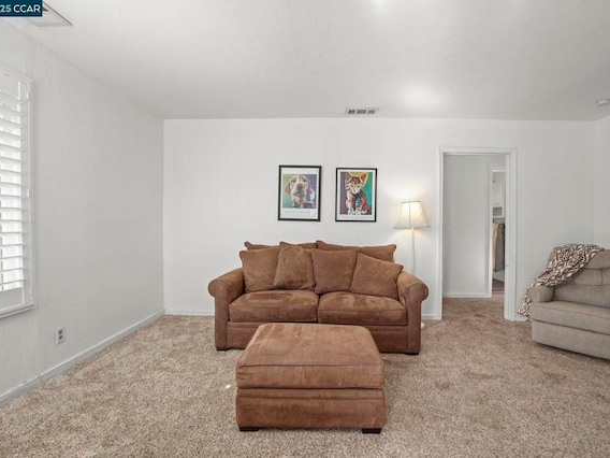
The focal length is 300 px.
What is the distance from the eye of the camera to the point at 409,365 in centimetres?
249

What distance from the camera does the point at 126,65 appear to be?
2.58 metres

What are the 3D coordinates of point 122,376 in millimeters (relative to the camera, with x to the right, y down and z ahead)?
(-1365, 1115, 2370)

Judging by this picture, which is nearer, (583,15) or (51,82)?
(583,15)

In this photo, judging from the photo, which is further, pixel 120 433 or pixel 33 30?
pixel 33 30

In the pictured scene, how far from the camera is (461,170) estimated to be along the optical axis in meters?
4.80

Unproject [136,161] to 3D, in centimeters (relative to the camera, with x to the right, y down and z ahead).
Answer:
(-182, -73, 342)

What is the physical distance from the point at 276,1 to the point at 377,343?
2.66 metres

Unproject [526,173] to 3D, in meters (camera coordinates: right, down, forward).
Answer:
(2.72, -0.68, 3.60)

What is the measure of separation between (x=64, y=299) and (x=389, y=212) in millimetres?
3299

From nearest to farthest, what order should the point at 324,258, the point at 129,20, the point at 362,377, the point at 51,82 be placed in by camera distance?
the point at 362,377 → the point at 129,20 → the point at 51,82 → the point at 324,258

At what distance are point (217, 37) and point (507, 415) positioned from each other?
122 inches

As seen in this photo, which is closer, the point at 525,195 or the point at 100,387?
the point at 100,387

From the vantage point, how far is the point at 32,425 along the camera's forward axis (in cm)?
183

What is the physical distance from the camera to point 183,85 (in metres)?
2.94

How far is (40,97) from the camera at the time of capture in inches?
91.4

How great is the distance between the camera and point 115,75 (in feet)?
9.10

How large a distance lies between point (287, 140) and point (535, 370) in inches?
133

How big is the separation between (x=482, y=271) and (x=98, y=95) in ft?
17.8

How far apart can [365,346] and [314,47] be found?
209 centimetres

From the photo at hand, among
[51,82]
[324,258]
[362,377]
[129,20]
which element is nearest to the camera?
[362,377]

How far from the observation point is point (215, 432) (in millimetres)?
1721

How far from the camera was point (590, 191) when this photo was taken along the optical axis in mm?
3559
